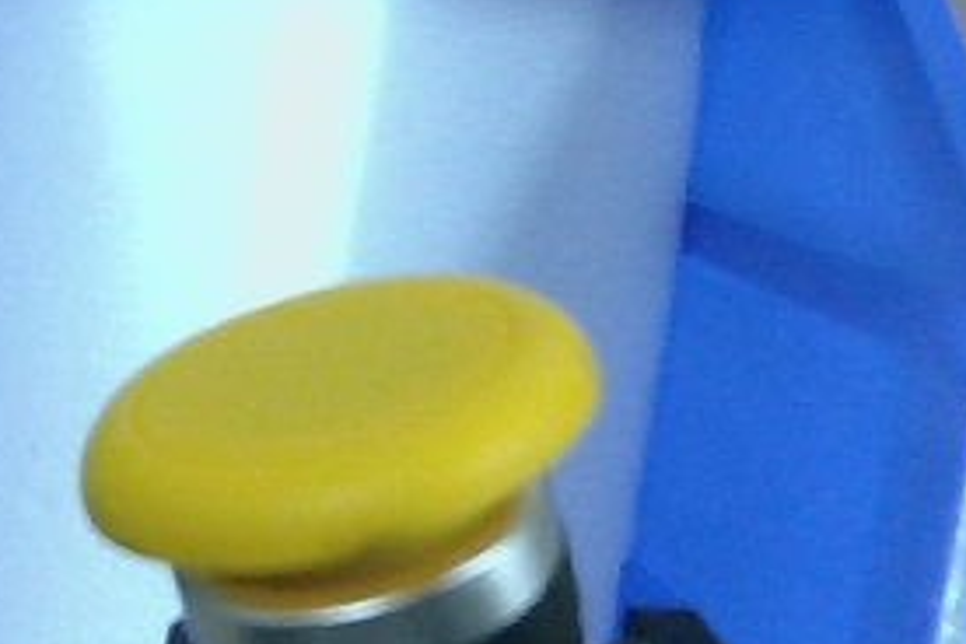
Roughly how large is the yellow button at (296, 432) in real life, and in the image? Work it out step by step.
Real span ≈ 4.2 cm
Edge pixels: (96, 432), (579, 432)
Span in pixels = 579 - 96 = 483 px
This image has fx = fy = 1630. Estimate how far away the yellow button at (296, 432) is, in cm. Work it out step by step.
Depth = focal length · real span / span in pixels = 1630 · 4.2 / 483 = 14.2 cm
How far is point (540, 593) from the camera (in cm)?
13.3
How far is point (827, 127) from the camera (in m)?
0.32
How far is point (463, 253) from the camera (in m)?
0.36
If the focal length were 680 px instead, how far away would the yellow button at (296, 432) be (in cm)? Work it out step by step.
Depth = focal length · real span / span in pixels = 680 · 4.2 / 483 = 5.9 cm
